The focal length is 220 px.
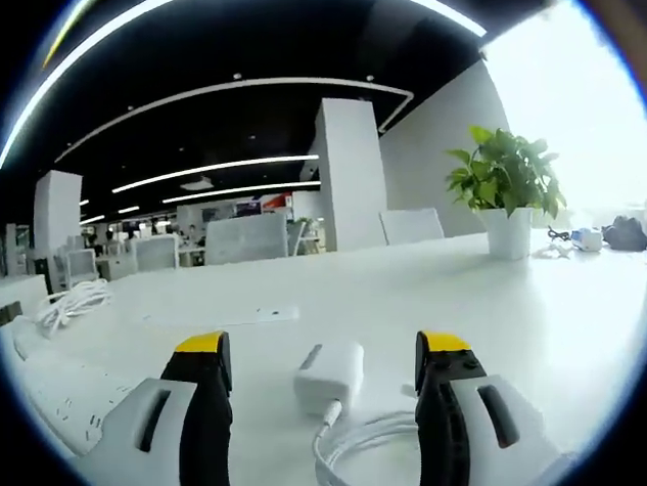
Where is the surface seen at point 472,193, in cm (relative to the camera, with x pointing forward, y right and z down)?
(45.3, 38.4, -12.6)

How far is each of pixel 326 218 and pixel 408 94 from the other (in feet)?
6.551

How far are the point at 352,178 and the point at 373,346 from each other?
101.86 inches

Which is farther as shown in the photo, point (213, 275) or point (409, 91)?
point (409, 91)

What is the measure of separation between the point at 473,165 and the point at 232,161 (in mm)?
4333

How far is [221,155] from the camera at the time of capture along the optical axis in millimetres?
3567

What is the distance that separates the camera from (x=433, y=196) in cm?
211.0

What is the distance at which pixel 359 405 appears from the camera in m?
0.120

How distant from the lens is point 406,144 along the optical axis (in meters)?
2.431

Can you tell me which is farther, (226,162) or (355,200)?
(226,162)

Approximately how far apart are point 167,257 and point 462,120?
9.409 ft

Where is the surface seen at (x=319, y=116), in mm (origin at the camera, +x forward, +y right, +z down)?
(2663, -55, -1769)

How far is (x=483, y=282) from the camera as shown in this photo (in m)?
0.322

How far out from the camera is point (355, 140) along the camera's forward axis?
2.570m

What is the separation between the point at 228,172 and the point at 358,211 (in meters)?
3.026

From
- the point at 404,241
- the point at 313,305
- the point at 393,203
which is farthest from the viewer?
the point at 393,203

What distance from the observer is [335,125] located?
2.513 meters

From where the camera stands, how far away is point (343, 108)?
2508 millimetres

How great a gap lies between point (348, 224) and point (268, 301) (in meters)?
2.330

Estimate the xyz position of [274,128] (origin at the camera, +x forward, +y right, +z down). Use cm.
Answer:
(304.7, -77.7, -181.8)

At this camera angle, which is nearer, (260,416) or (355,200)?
(260,416)

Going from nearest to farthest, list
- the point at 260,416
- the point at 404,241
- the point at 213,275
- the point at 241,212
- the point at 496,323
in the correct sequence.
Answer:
1. the point at 260,416
2. the point at 496,323
3. the point at 213,275
4. the point at 404,241
5. the point at 241,212

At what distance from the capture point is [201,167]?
372.6 cm
